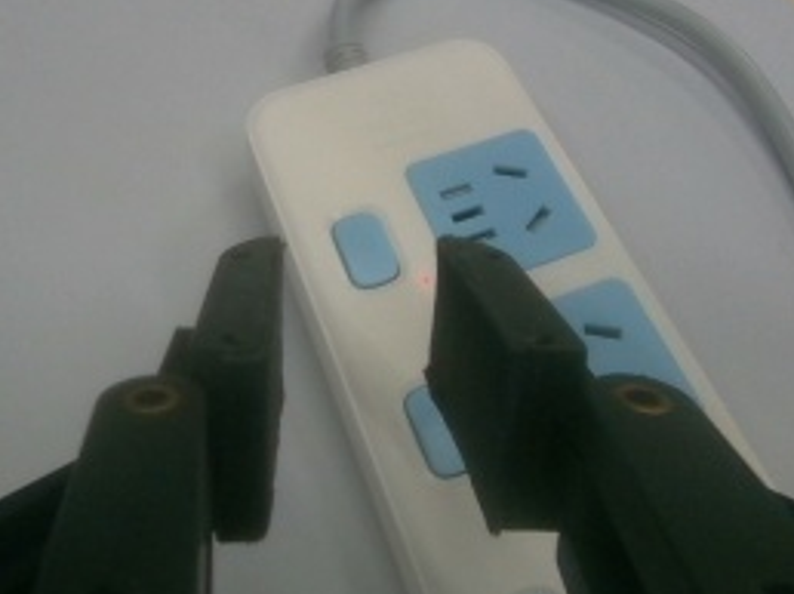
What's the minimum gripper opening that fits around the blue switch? 12mm
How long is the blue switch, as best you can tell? 18mm
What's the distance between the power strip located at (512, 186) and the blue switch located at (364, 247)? 38mm
